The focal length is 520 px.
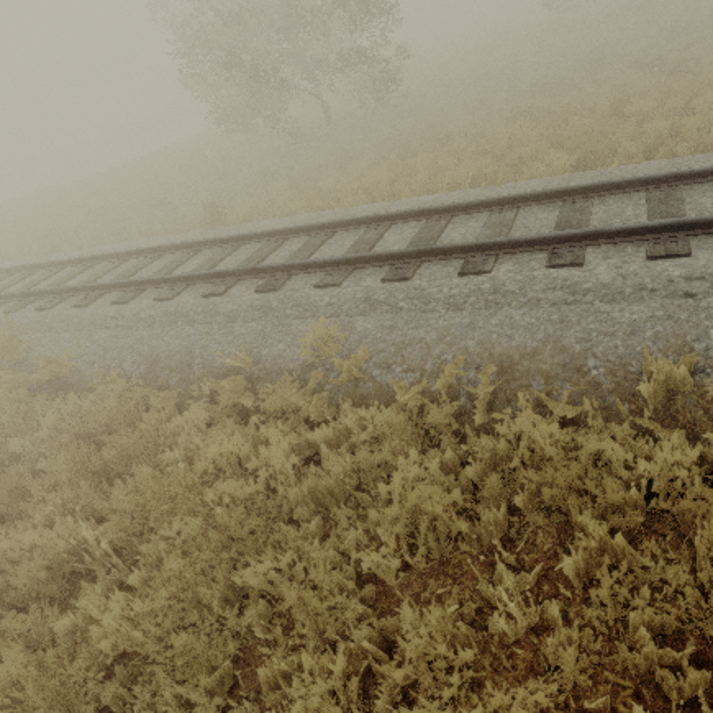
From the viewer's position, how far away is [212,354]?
7250 millimetres

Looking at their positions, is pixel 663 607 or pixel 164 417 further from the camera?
pixel 164 417

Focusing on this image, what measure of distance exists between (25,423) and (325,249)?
4.82m

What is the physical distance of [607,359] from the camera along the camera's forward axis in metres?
4.60

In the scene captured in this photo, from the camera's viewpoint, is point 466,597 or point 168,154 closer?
point 466,597

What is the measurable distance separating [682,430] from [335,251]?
5857 millimetres

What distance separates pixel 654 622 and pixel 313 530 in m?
2.68

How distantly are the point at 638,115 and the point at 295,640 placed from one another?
39.3ft

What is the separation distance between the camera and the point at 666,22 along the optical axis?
66.1ft

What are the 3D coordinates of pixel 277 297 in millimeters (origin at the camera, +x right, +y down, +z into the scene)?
(-1093, -867, 7705)

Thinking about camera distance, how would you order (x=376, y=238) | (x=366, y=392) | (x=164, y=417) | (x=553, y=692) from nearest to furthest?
(x=553, y=692)
(x=366, y=392)
(x=164, y=417)
(x=376, y=238)

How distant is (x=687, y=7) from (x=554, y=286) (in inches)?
929

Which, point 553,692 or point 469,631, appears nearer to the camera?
point 553,692

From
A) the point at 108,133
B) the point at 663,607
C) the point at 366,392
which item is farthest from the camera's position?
the point at 108,133

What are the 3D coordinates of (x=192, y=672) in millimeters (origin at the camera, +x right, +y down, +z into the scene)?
(-1093, 2156, 3857)

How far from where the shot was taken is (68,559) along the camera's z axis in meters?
5.32

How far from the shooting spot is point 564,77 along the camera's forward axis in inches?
641

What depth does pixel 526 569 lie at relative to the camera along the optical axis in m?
3.82

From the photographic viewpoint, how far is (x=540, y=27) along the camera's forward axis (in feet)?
102

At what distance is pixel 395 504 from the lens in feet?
12.9

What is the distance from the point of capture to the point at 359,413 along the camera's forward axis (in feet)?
17.6
